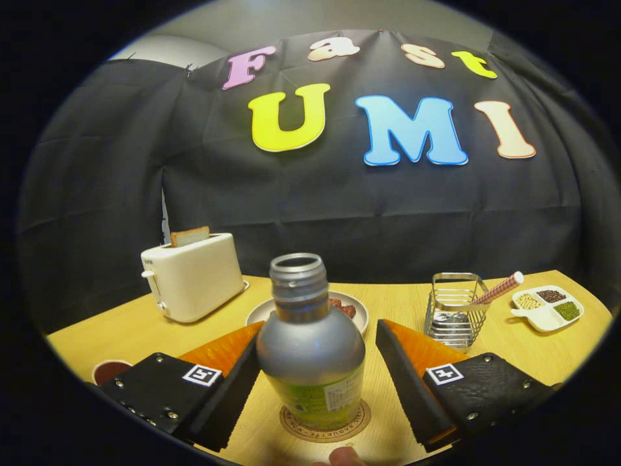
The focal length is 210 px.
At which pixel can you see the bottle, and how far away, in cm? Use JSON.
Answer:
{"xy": [310, 349], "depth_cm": 9.0}

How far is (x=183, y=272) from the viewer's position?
1.142 feet

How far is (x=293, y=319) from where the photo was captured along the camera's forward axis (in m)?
0.100

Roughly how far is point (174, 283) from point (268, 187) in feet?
1.570

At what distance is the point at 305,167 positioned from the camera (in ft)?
2.137

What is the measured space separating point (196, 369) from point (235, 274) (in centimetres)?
44.3

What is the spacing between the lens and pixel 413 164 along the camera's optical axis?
547 millimetres

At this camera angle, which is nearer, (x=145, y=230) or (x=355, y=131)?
(x=355, y=131)

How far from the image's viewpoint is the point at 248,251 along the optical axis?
0.750 metres

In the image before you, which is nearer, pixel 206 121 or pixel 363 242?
pixel 363 242

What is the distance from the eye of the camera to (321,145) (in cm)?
62.7

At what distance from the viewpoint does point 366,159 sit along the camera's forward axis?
590 mm

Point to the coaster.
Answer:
[325,436]

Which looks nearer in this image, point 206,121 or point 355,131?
point 355,131

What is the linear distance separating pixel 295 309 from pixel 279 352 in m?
0.029

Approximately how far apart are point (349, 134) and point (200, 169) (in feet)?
2.061

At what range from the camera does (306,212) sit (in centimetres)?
66.6

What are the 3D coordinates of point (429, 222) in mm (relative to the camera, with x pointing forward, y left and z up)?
(550, -347, 37)

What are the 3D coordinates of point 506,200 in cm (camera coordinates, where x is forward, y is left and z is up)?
(44.7, -61.6, 13.1)
